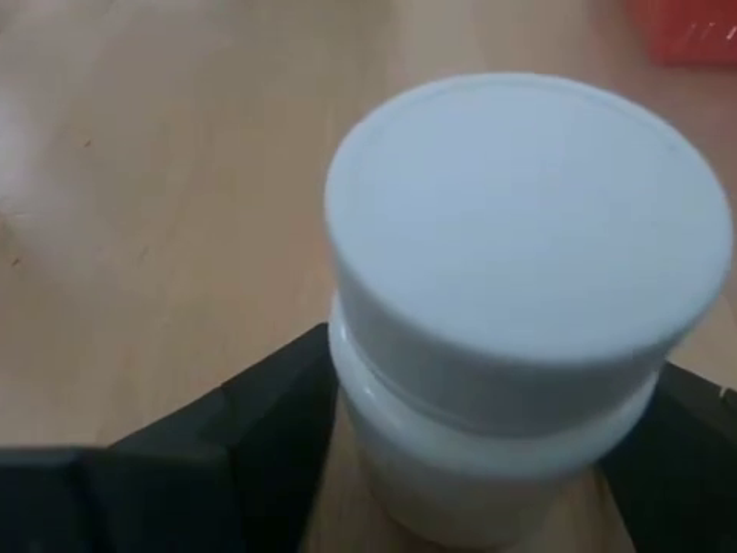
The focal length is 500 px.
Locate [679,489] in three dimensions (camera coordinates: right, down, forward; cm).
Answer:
(4.5, 3.1, 6.8)

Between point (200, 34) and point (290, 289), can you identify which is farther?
point (200, 34)

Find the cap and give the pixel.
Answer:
(528,231)

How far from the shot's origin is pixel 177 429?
0.063 m

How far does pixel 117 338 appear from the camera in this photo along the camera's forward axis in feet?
0.309

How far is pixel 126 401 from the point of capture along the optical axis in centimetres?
8.8

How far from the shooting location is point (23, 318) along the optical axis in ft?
0.322

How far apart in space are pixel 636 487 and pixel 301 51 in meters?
0.138

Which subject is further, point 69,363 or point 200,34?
point 200,34

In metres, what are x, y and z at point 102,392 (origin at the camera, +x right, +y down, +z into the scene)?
(-0.045, 0.020, 0.089)

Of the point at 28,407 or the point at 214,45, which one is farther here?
the point at 214,45

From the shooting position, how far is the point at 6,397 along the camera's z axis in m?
0.090

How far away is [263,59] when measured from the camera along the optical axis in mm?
147

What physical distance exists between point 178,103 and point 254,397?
0.300 ft

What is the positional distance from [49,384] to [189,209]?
0.138 ft

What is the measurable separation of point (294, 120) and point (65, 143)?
2.13 inches

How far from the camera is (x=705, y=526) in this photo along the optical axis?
0.063m

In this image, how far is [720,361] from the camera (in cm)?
8.7
